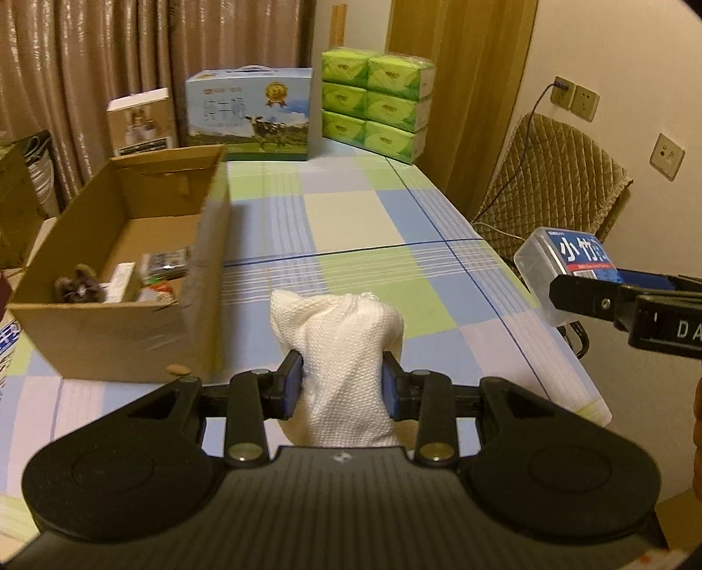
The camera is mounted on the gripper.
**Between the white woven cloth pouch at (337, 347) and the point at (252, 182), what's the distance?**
I get 0.575 m.

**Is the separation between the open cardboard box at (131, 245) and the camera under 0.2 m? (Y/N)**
N

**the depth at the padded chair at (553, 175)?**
Close to 0.765 m.

